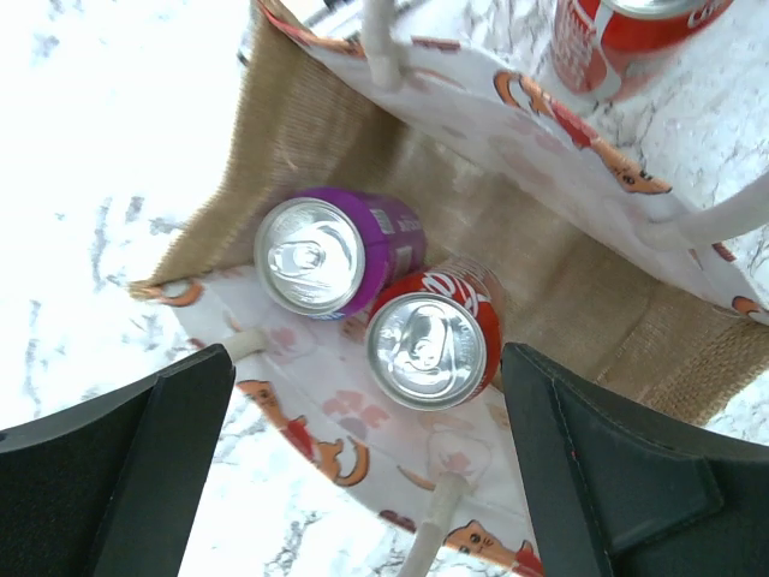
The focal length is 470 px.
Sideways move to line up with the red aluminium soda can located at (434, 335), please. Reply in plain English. Should be 2.7 cm right.
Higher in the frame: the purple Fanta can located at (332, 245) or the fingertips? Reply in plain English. The purple Fanta can located at (332, 245) is higher in the frame.
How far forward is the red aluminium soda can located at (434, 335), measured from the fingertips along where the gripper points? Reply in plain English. That'd be 3.6 cm.
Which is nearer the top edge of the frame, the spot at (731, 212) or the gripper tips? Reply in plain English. The spot at (731, 212) is closer to the top edge than the gripper tips.
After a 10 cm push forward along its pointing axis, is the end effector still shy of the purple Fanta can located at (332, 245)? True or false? False.
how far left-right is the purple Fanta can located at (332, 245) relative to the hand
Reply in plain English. 1.8 cm left, more or less.
